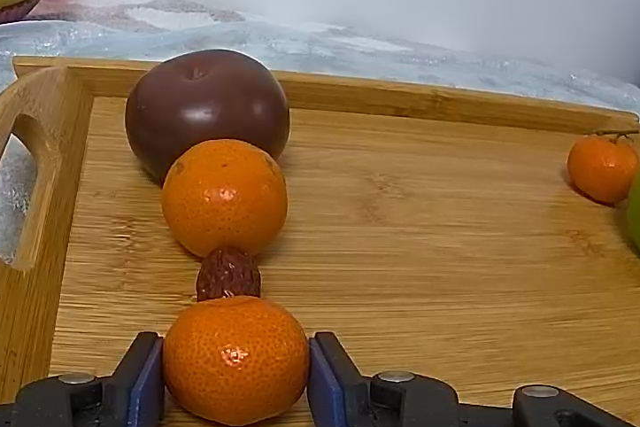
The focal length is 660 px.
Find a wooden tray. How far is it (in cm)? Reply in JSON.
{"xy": [437, 240], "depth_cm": 25.8}
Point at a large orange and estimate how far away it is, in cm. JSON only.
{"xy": [235, 356], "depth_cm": 14.0}
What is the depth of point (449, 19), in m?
0.692
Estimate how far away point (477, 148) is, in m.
0.340
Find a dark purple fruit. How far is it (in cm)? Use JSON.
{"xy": [196, 96], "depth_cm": 24.9}
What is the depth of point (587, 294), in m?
0.236
